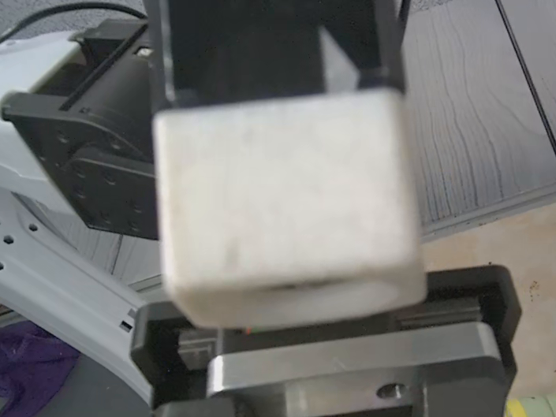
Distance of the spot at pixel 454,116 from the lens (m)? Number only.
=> 0.629
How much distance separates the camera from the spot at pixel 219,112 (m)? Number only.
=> 0.061
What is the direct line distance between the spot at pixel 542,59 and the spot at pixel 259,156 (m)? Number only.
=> 0.622
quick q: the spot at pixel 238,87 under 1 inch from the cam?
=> nope
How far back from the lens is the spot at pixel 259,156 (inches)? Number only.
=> 2.3
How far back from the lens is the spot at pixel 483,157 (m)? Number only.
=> 0.656
